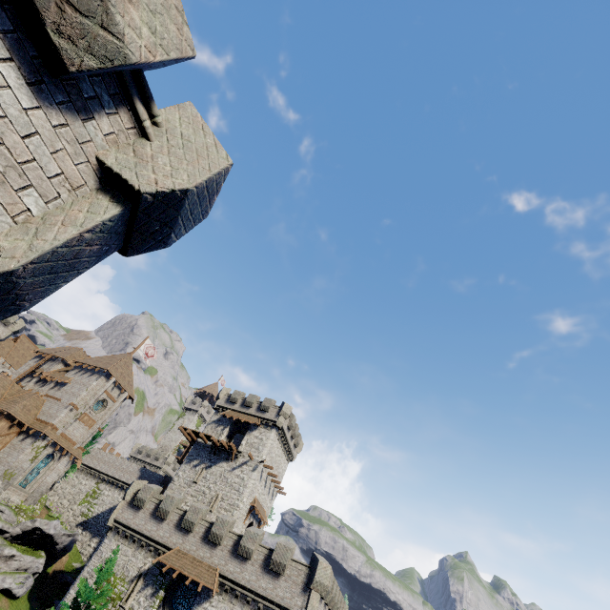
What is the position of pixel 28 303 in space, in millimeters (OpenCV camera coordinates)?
(-2995, -15, 3299)

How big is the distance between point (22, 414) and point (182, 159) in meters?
45.6

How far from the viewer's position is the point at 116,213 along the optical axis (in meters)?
3.59

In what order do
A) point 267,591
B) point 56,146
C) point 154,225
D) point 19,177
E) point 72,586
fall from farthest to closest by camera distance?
point 72,586 > point 267,591 > point 154,225 > point 56,146 > point 19,177

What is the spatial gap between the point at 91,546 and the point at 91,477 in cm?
1029

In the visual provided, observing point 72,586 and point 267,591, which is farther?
point 72,586

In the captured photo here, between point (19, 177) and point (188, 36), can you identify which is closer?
point (19, 177)

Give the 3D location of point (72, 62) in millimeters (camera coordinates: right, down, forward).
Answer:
(-2243, -2344, 2947)

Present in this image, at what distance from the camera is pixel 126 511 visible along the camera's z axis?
96.9 ft

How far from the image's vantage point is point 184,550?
2634 cm

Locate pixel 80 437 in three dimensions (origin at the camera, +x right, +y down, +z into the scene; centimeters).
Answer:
(-2829, 1664, 3844)

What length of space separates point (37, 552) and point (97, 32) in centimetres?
4655

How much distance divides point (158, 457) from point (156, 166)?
79.2m

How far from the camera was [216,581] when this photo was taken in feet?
78.6

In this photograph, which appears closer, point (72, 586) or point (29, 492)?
point (72, 586)

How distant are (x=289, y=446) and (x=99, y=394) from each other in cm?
2637

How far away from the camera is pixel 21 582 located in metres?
28.5

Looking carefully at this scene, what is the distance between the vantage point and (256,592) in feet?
77.0

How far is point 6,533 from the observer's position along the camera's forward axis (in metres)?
30.0

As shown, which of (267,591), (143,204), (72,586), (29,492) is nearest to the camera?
(143,204)

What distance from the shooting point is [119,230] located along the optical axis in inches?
154

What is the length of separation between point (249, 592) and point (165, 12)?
32757 millimetres

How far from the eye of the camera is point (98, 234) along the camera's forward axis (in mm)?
3559
